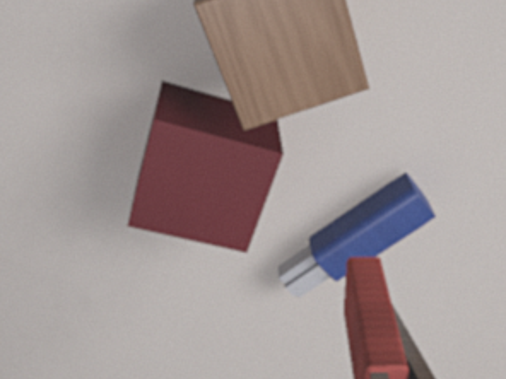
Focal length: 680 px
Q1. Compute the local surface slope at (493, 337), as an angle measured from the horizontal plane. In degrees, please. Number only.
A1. 0

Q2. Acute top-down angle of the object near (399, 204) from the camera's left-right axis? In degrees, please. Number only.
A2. 39

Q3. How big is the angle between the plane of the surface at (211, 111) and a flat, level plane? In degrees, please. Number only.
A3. 90

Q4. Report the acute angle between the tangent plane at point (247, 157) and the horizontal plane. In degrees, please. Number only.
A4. 0

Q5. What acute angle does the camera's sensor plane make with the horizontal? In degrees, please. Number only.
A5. 30

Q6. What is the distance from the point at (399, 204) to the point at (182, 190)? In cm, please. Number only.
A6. 7

